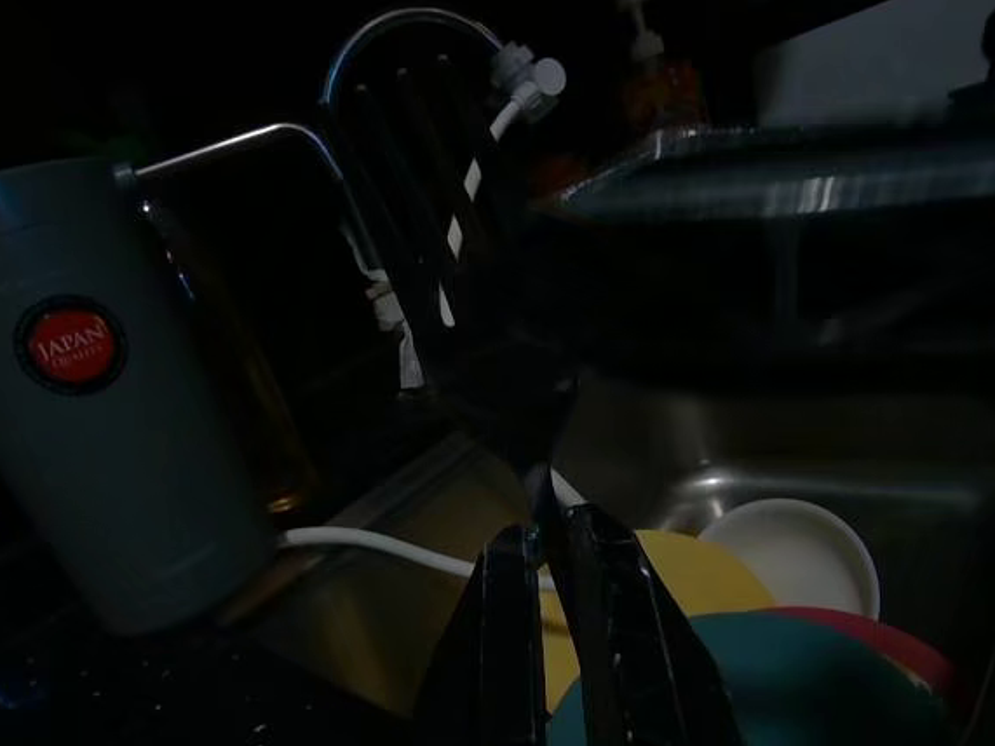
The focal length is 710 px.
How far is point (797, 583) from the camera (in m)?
0.518
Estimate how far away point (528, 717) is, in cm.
7.1
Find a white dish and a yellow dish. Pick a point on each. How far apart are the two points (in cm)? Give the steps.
White dish: pixel (812, 560), depth ~ 52.0 cm
Yellow dish: pixel (711, 576), depth ~ 52.3 cm
Difference across the image ~ 7.5 cm
Depth difference = 52.3 - 52.0 = 0.3 cm
Total distance = sqrt(difference across the image**2 + depth difference**2) = sqrt(7.5**2 + 0.3**2) = 7.5 cm
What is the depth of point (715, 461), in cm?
66.7
